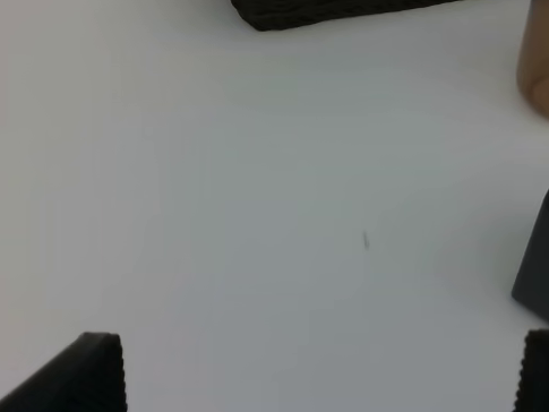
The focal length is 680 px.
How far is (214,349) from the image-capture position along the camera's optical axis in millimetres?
357

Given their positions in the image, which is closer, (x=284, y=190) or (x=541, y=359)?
(x=541, y=359)

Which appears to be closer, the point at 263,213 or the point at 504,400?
the point at 504,400

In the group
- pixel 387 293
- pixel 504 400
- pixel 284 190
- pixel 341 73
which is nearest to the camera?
pixel 504 400

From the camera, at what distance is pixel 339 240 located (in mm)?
389

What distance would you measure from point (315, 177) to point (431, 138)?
0.260 feet

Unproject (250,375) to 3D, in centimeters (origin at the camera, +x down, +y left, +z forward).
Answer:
(8.5, 1.2, 34.8)

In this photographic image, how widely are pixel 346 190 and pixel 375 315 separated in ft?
0.270

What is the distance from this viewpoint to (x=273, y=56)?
1.571ft

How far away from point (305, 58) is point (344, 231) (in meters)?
0.145

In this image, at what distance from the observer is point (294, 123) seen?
1.450ft

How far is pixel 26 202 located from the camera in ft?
1.368

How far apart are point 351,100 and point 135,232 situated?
6.47 inches

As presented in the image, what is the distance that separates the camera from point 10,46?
49.4 cm

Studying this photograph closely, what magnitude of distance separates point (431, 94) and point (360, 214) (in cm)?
10.8

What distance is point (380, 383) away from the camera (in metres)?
0.341

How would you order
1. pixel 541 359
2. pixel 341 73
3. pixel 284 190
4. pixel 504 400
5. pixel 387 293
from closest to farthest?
1. pixel 541 359
2. pixel 504 400
3. pixel 387 293
4. pixel 284 190
5. pixel 341 73

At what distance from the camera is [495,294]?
0.364m

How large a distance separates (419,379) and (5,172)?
27.4cm

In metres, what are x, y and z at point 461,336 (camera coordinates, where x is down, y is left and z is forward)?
(0.067, -0.096, 0.352)

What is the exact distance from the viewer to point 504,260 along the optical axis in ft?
1.230

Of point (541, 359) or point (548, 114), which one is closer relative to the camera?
point (541, 359)

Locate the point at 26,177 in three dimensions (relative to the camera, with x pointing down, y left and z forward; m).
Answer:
(-0.018, 0.151, 0.428)
